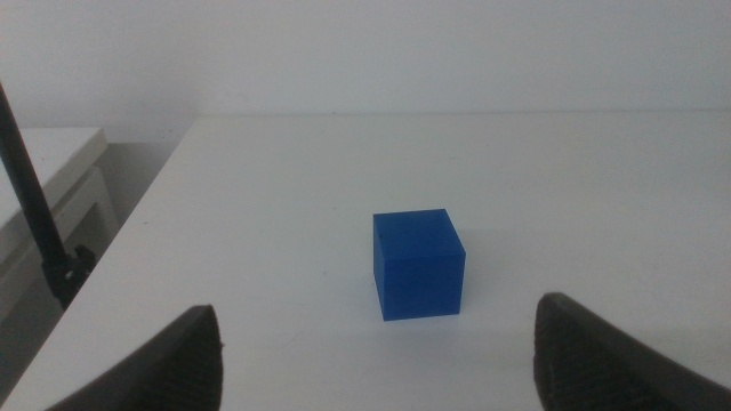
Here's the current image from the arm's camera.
- Tell me if the blue cube at 419,255 is on the right or left side of the gripper as shown in the photo.
- right
- Is the black stand at 66,270 to the right of the robot's fingers? (Y/N)
- N
- From where the camera sits, is the black stand at 66,270 closer or farther than the blue cube at 419,255?
- farther
